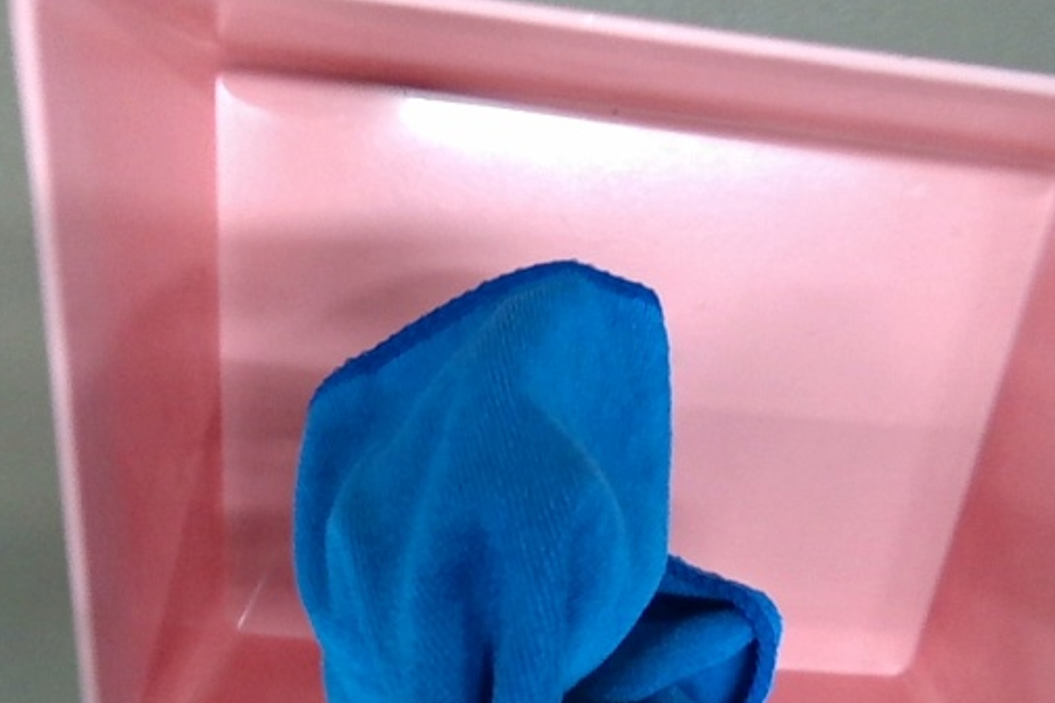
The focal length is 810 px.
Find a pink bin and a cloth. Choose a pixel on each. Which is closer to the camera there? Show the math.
Pink bin: pixel (926, 268), depth: about 29.6 cm
Cloth: pixel (507, 618), depth: about 13.0 cm
Compare the depths: 13.0 < 29.6
Closer: cloth
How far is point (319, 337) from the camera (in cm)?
29.4
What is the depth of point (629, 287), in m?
0.164
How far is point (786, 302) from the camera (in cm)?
29.8
